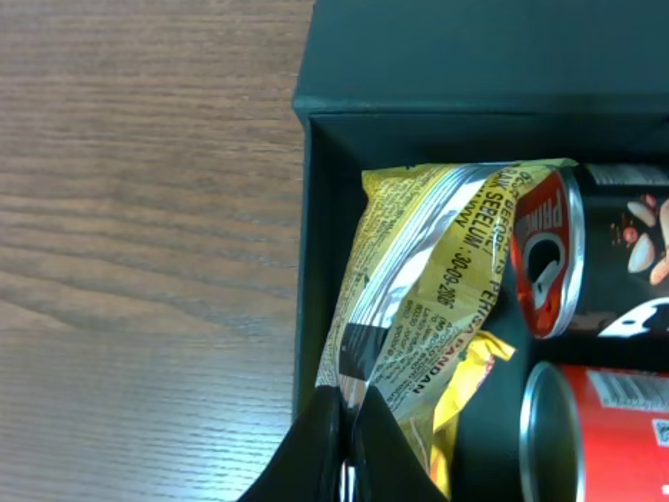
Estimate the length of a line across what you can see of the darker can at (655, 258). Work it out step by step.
True size ≈ 6.0 cm
Endpoints: (653, 337), (658, 168)
Size in the image = √((658 - 653)² + (337 - 168)²) = 169 px
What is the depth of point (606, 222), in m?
0.154
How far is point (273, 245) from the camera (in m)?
0.236
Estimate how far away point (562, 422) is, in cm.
16.4
